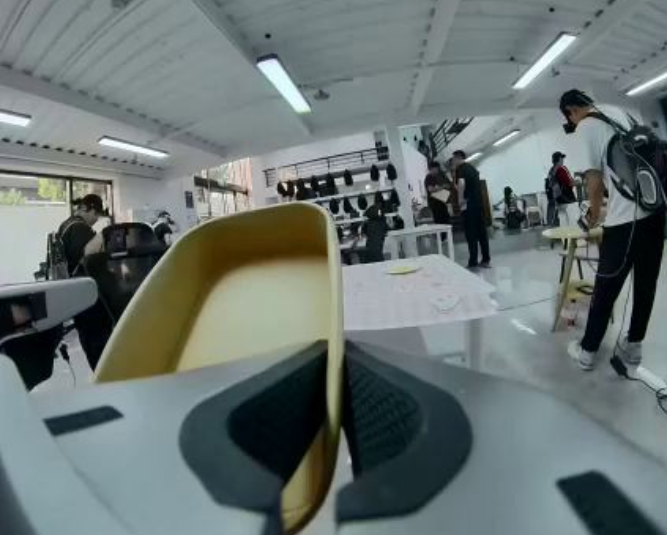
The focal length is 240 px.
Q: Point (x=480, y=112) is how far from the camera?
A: It's about 351.8 cm away.
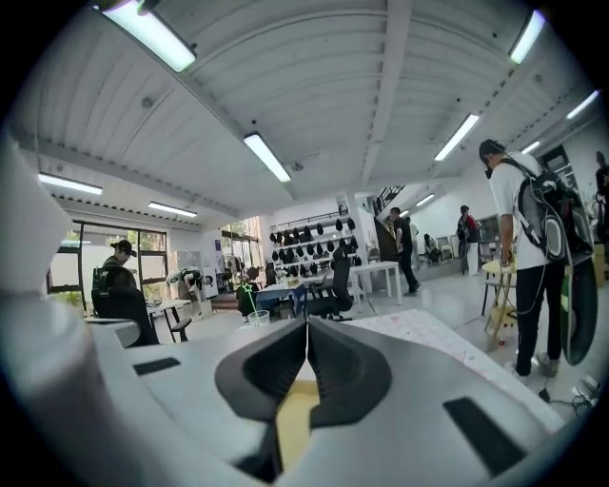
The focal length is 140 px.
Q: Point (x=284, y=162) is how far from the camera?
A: It's about 253.5 cm away.
